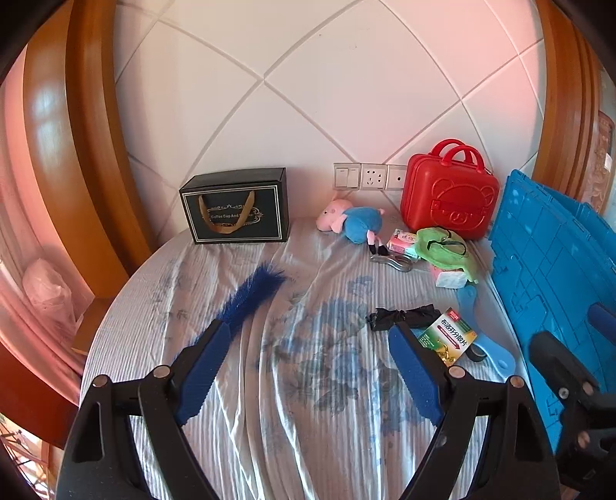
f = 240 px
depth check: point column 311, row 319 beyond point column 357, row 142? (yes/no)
no
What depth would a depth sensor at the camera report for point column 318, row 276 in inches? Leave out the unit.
21.3
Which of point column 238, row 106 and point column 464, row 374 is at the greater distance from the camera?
point column 238, row 106
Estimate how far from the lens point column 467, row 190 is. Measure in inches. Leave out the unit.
20.8
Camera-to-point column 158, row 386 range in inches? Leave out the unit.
2.4
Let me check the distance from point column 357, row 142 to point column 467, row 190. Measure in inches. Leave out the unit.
13.6
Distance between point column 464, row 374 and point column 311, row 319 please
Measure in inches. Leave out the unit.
15.8
